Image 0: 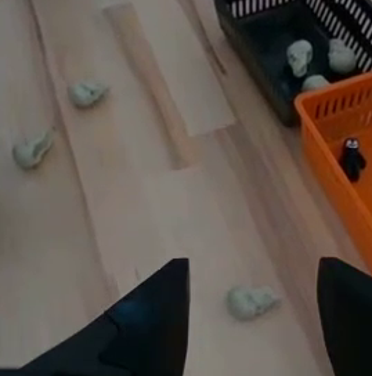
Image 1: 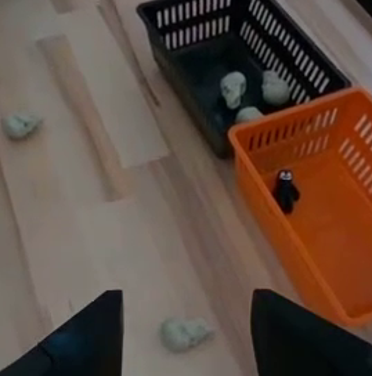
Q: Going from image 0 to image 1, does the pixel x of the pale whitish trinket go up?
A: No
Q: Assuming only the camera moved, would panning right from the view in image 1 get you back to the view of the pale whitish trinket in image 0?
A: No
